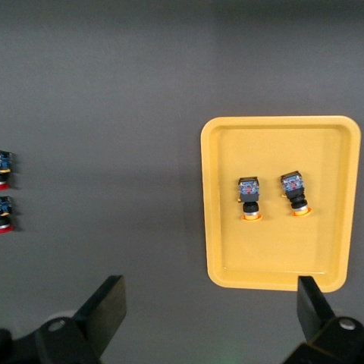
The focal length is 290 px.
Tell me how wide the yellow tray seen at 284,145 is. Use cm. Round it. It's about 27 cm across.
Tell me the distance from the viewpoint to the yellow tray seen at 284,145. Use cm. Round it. Roughly 53 cm from the viewpoint.
